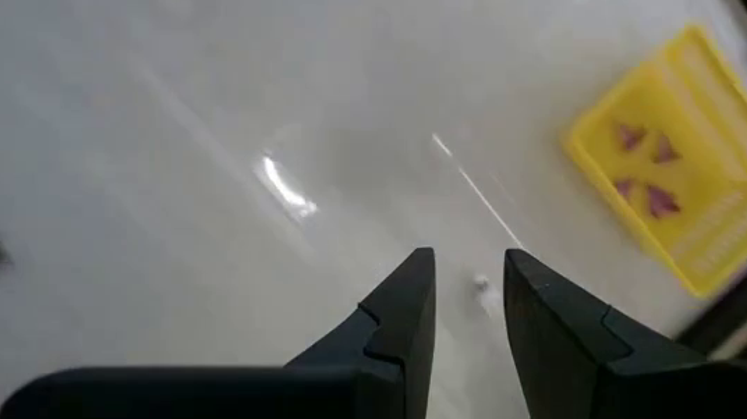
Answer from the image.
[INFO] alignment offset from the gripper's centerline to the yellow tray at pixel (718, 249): 7.6 inches right; 3.6 inches down
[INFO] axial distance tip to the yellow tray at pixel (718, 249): 7.7 inches
